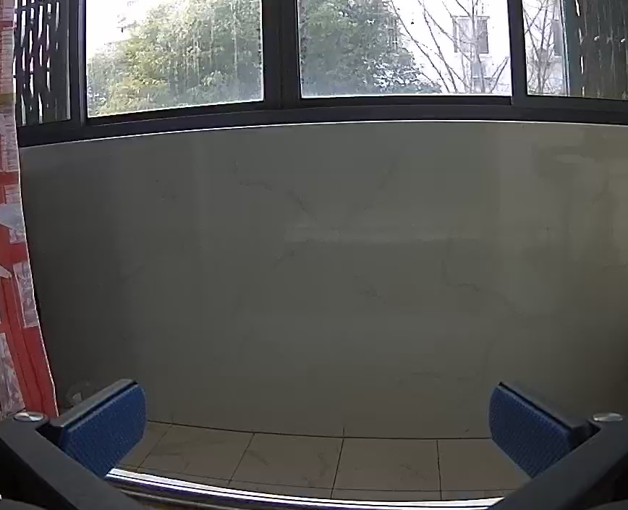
* **the surface at (253, 8) depth:** 1.61 meters
* **the surface at (261, 333) depth:** 1.64 meters
* **the surface at (284, 241) depth:** 1.57 meters
* **the surface at (278, 113) depth:** 1.61 meters
* **the surface at (194, 227) depth:** 1.61 meters
